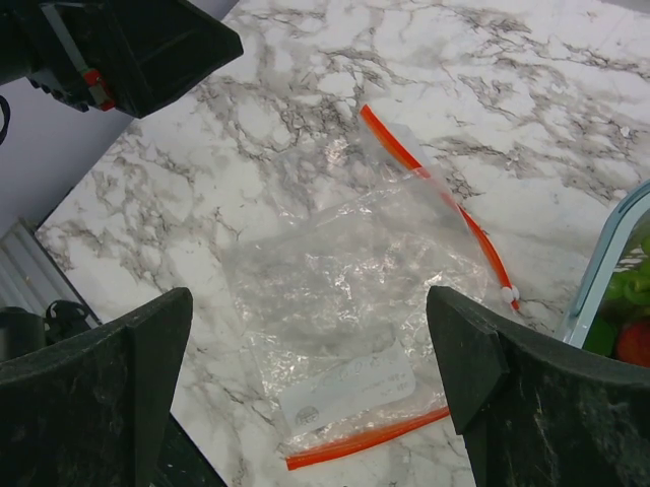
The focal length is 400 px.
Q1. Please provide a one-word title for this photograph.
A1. Bags

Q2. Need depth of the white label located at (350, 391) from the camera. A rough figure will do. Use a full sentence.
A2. The distance from the camera to the white label located at (350, 391) is 414 mm.

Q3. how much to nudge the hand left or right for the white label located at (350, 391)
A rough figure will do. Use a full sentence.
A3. The horizontal offset in the image from the tool tip to the white label located at (350, 391) is 33 mm to the right.

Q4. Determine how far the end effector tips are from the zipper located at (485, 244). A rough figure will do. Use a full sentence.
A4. Measured at the fingertips, my distance to the zipper located at (485, 244) is 321 mm.

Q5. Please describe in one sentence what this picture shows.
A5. Clear plastic bags with orange-red strips along their edges lie on a white marble-patterned surface, with dark gripper parts in the foreground and part of a light blue-grey container at the right.

